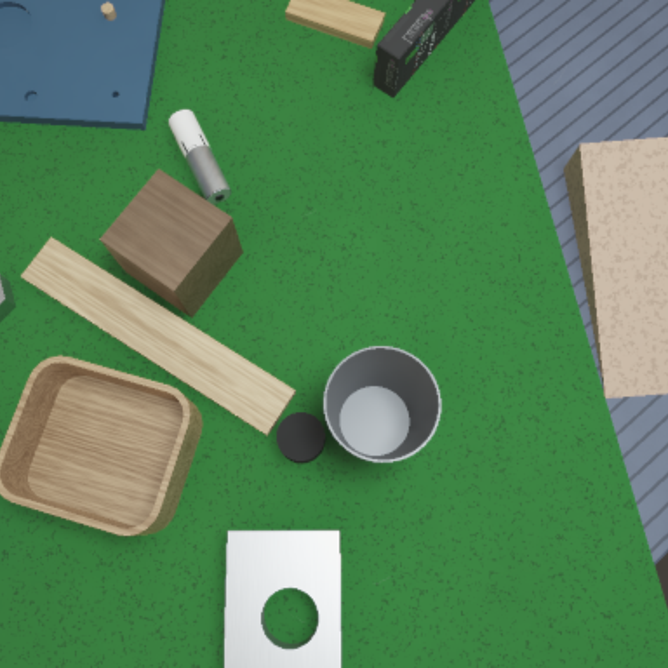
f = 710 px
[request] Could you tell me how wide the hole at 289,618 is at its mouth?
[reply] 0.032 metres
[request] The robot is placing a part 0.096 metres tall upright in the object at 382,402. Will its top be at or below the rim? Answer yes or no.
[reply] no
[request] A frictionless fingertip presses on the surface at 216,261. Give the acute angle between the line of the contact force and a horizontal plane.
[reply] 0°
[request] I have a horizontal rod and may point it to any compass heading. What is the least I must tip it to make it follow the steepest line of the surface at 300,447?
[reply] 0°
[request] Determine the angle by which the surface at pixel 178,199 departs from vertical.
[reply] 90°
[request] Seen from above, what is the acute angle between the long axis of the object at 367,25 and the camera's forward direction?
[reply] 69°
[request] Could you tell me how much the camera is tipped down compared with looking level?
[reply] 75°
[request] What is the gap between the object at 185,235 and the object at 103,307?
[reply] 0.005 metres
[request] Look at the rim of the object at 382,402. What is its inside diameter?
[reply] 0.059 metres
